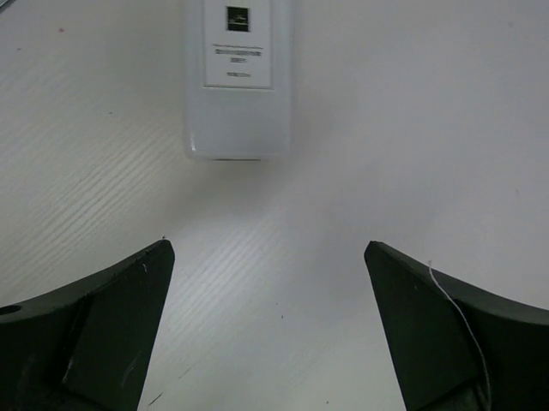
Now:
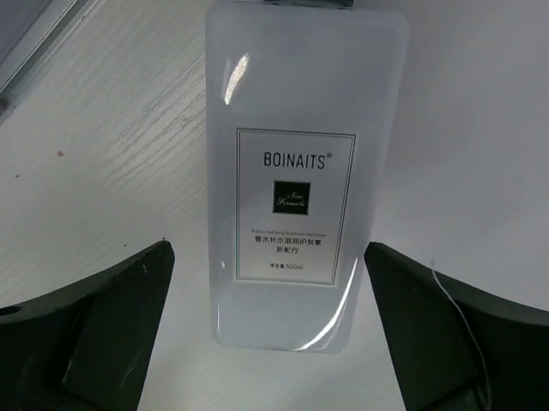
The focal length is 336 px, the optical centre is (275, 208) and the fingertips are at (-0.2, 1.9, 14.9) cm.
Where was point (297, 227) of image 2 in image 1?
[243, 42]
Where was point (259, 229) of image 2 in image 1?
[218, 44]
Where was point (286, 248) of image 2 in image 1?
[238, 59]
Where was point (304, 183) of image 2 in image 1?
[245, 8]
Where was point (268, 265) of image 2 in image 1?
[226, 74]
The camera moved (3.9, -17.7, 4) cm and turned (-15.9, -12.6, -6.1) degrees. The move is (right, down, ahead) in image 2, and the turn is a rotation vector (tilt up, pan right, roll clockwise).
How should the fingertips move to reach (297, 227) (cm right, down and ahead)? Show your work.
Same point in image 1: (243, 42)
Lens distortion: small
With the camera's turn undone = (243, 42) rotated by (15.9, 12.6, 6.1) degrees = (346, -98)
Parallax in y = -98 - 227 = -325 px
Pixels from centre = -98 - 208 = -306 px
Depth = (focal length * move down - pixels from centre * move ahead) / parallax = (336 * (-17.7) - (-306) * 4) / (-325) = (-5947.2 - (-1224)) / (-325) = -4723.2 / (-325) = 14.5 cm
Right of the camera = (x - centre x) * depth / focal length = (297 - 275) * 14.5 / 336 = 0.9 cm
Down from the camera = (y - centre y) * depth / focal length = (227 - 208) * 14.5 / 336 = 0.8 cm
Offset = (right, down, depth) - fingertips = (0.9, 0.8, 14.5) - (-0.2, 1.9, 14.9) = (1.1, -1.1, -0.4) cm
Between the fingers? maybe
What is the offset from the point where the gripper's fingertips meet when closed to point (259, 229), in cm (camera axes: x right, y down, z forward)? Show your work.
Same point in image 1: (218, 44)
Lens distortion: small
With the camera's turn undone = (218, 44) rotated by (15.9, 12.6, 6.1) degrees = (316, -94)
Parallax in y = -94 - 229 = -323 px
Pixels from centre = -94 - 208 = -302 px
Depth = (focal length * move down - pixels from centre * move ahead) / parallax = (336 * (-17.7) - (-302) * 4) / (-323) = (-5947.2 - (-1208)) / (-323) = -4739.2 / (-323) = 14.7 cm
Right of the camera = (x - centre x) * depth / focal length = (259 - 275) * 14.7 / 336 = -0.7 cm
Down from the camera = (y - centre y) * depth / focal length = (229 - 208) * 14.7 / 336 = 0.9 cm
Offset = (right, down, depth) - fingertips = (-0.7, 0.9, 14.7) - (-0.2, 1.9, 14.9) = (-0.5, -1.0, -0.2) cm
Between the fingers? maybe
